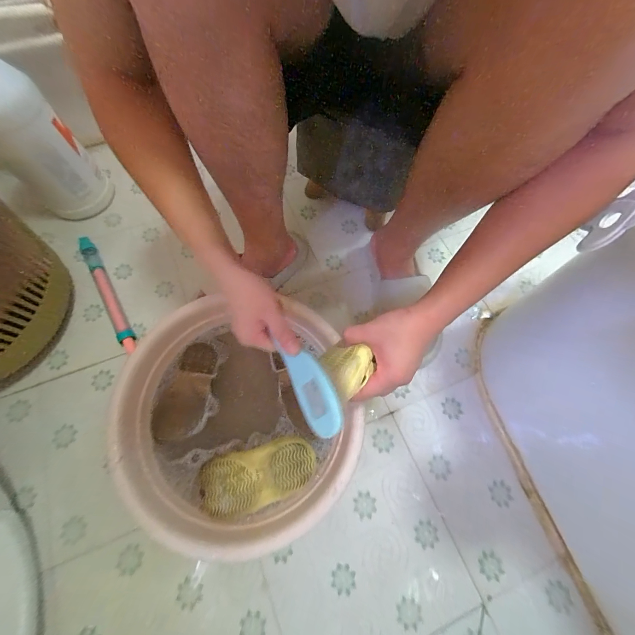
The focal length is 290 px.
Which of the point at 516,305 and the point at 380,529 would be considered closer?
the point at 380,529

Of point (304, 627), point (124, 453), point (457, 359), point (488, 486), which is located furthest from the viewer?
point (457, 359)

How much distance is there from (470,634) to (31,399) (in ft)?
2.707

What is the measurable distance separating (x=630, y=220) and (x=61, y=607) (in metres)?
0.852

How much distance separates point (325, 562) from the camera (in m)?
0.483

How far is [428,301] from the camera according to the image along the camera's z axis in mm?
351

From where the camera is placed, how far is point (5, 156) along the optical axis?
1.635 ft

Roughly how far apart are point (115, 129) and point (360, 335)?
366mm

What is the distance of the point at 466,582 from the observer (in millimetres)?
488

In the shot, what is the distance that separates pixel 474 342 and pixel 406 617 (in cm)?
46.8

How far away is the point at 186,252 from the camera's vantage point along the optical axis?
0.650 meters

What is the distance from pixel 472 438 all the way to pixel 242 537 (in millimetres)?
422

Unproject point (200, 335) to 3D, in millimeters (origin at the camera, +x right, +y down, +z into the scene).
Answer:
(-202, 29, 497)

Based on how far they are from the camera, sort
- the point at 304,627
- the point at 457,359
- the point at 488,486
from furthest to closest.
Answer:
the point at 457,359
the point at 488,486
the point at 304,627

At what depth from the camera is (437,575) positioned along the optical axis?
48.5 centimetres

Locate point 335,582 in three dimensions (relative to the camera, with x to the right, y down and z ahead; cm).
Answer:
(2.7, 41.1, 47.4)

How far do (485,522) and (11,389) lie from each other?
2.837ft

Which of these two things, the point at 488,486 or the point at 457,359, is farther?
the point at 457,359

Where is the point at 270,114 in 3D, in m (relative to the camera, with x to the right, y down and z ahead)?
(-0.047, -0.205, 0.286)

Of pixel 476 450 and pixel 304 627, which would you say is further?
pixel 476 450

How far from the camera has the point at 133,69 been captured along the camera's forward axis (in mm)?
293

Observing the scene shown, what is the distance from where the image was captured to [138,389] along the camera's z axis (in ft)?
1.443

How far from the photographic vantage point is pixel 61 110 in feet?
1.746
